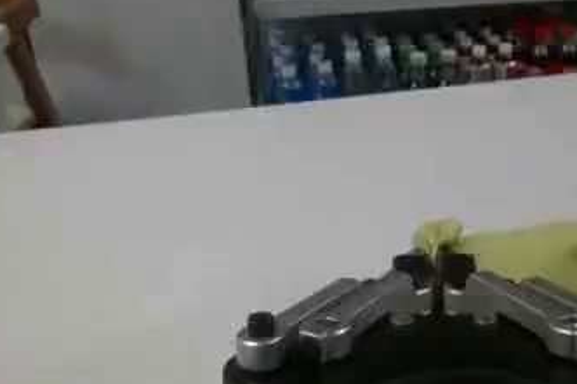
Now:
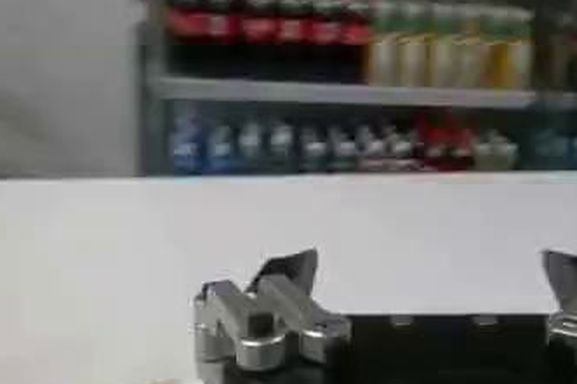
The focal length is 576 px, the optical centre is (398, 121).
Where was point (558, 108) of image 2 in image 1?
out of view
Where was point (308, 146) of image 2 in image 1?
[410, 56]
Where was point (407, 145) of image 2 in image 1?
[508, 46]
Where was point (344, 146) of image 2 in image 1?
[445, 53]
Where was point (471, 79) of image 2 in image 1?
out of view
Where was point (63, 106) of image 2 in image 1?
[146, 41]
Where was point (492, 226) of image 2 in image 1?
out of view
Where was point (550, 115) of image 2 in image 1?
out of view
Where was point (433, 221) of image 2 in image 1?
out of view
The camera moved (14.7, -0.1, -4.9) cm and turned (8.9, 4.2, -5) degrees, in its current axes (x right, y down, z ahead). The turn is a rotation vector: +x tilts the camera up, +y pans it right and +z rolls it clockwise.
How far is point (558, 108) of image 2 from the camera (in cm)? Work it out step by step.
Same point in image 1: out of view, so can't triangulate
Depth by eye ≈ 141.0 cm
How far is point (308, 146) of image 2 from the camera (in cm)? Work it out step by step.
Same point in image 1: (410, 56)
Lens distortion: small
Corrected for the turn = (410, 56) rotated by (-8.9, -4.2, 5) degrees = (369, 145)
Parallax in x = 369 − 308 = 61 px
Pixels from centre = 369 − 398 = -29 px
Depth = (focal length × move right − pixels from centre × move ahead) ÷ parallax = (576 × 14.7 − (-29) × (-4.9)) ÷ 61 = (8467.2 − 142.1) ÷ 61 = 8325.1 ÷ 61 = 136.5 cm
